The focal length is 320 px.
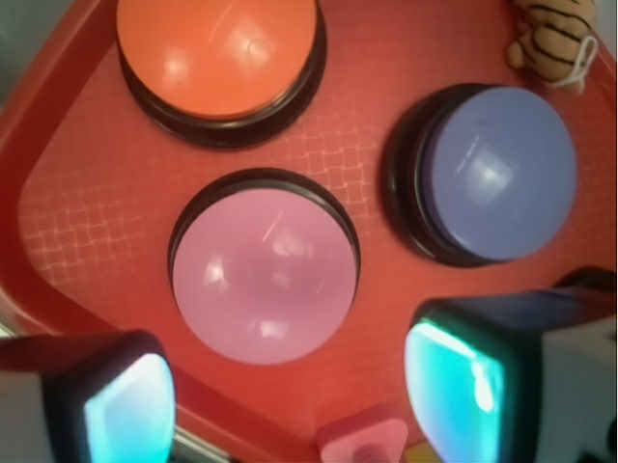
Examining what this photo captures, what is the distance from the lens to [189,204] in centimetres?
13.5

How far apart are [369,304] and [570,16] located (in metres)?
0.166

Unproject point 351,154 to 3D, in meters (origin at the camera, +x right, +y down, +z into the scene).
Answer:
(0.028, -0.038, 0.150)

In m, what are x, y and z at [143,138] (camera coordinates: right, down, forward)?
(-0.068, -0.044, 0.141)

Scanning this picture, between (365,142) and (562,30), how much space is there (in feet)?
0.346

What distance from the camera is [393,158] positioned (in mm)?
142

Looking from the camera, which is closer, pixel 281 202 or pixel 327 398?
pixel 281 202

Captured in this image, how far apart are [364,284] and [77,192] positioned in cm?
14.3

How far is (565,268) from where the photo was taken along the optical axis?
0.171 m

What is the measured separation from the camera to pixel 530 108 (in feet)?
0.391

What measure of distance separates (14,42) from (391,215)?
7.86 inches

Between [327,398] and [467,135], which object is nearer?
[467,135]

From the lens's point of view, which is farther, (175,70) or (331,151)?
(331,151)

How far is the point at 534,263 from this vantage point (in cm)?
16.8

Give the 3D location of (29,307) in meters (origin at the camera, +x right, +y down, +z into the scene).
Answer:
(-0.116, 0.031, 0.131)

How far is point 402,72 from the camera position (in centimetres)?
14.7

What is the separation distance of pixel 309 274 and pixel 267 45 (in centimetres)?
8.2

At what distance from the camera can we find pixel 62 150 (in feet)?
0.453

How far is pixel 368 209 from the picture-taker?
0.507 ft

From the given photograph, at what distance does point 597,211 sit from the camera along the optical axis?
0.168m

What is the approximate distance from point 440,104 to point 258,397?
0.164 metres
